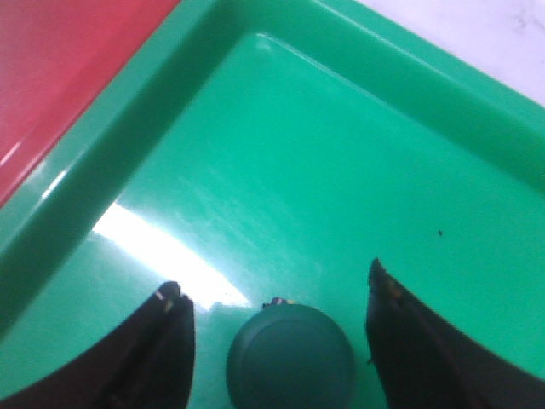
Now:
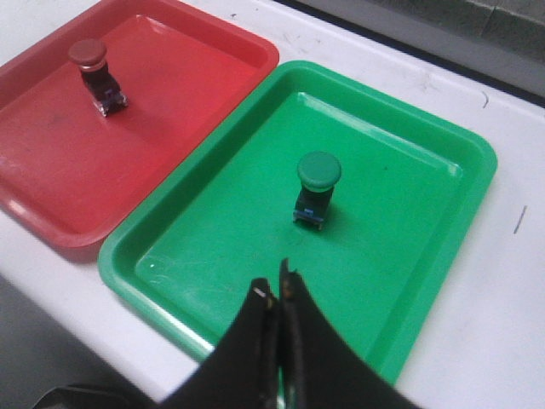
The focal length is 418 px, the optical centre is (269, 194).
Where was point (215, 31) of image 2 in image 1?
out of view
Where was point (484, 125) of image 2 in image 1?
out of view
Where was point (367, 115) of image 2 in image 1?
[397, 100]
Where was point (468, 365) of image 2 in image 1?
out of view
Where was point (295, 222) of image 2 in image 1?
hidden
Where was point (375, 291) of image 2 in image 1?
out of view
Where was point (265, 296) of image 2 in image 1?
on the gripper
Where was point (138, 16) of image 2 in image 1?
out of view
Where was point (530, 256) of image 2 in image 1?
out of view
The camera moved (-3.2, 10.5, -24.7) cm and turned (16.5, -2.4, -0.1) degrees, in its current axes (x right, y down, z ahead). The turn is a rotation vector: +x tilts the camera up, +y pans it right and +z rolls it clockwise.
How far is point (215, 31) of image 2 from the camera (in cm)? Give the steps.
In image 1: out of view, so can't triangulate
Depth by eye ≈ 53.1 cm
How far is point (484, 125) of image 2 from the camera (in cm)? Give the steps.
In image 1: out of view, so can't triangulate
Depth by eye ≈ 48.4 cm
